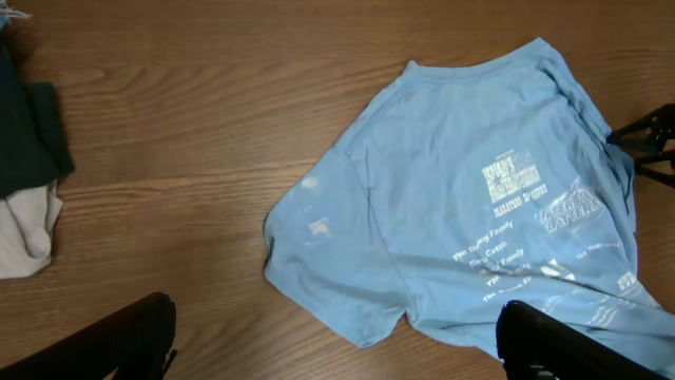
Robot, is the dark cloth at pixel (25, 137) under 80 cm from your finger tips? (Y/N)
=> Y.
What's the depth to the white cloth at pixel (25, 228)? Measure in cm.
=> 30.7
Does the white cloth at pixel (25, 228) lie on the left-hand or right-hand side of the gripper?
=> left
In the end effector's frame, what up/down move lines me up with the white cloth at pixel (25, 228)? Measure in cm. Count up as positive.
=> -9.4
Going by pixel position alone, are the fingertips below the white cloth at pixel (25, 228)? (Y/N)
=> Y.
